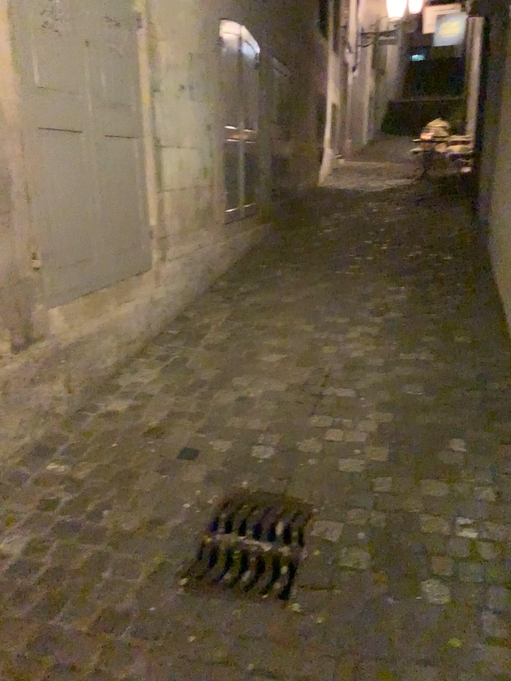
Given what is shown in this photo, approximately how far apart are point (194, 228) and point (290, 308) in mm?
1009

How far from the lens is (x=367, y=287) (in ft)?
15.1

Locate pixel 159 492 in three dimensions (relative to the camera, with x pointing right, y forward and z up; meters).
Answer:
(-0.38, 2.25, -0.63)

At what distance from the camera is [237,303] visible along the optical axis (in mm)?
4312

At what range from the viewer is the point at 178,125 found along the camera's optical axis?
4.00 metres

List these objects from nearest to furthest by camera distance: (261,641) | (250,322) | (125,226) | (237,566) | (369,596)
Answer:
(261,641) → (369,596) → (237,566) → (125,226) → (250,322)

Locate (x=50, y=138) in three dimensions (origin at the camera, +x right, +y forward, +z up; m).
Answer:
(-0.91, 2.52, 0.87)

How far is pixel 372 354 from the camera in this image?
342 centimetres

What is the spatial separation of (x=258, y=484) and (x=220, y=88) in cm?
386

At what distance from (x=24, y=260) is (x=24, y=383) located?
528 millimetres

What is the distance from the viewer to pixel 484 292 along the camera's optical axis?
4316mm

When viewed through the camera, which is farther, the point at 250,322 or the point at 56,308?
the point at 250,322

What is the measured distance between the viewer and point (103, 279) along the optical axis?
3.10 metres

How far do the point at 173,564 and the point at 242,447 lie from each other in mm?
725

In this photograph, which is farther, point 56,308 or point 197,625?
point 56,308

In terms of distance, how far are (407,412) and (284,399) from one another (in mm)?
620

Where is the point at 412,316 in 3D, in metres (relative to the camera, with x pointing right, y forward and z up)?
(1.11, 3.95, 0.12)

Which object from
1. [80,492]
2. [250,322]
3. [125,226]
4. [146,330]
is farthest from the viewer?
[250,322]

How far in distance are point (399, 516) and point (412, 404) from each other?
86 cm

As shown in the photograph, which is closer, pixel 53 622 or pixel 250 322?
pixel 53 622

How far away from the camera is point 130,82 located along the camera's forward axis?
10.5 feet

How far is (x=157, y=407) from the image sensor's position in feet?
9.41

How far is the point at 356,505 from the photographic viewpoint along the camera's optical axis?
2145 millimetres
